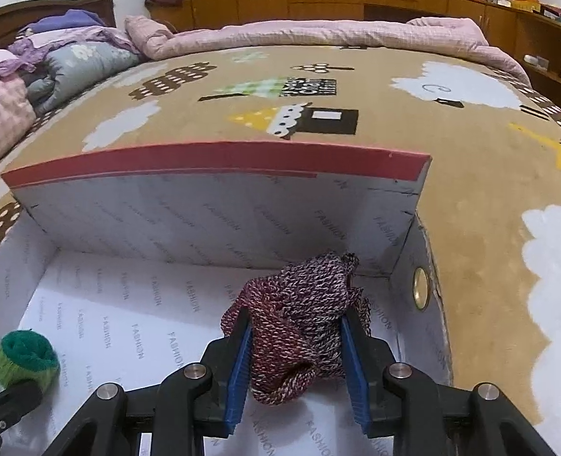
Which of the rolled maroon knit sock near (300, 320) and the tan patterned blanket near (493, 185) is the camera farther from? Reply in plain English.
The farther one is the tan patterned blanket.
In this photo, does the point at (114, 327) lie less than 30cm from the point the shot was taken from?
yes
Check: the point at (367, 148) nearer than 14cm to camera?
yes
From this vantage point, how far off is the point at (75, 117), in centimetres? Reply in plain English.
59.6cm from the camera.
